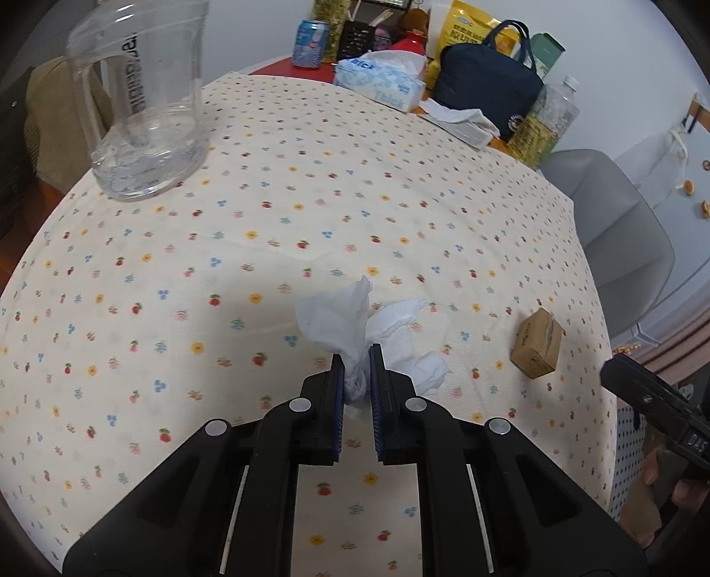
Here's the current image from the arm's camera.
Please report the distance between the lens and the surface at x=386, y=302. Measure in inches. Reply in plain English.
Relative to the camera, the surface at x=386, y=302 sits at a depth of 7.1 inches.
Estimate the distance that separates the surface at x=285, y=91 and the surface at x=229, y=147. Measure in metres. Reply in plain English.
The real-world distance between the surface at x=285, y=91 and the surface at x=229, y=147 is approximately 0.194 metres.
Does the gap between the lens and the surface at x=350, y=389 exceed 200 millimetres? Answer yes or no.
No.
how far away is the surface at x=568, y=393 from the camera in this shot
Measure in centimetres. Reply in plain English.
The distance between the lens and the surface at x=568, y=393 is 18.1 centimetres.
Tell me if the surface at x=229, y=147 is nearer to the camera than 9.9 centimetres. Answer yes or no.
No.
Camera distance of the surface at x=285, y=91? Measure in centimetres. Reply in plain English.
Along the camera's viewing axis, the surface at x=285, y=91 is 33.6 centimetres out.
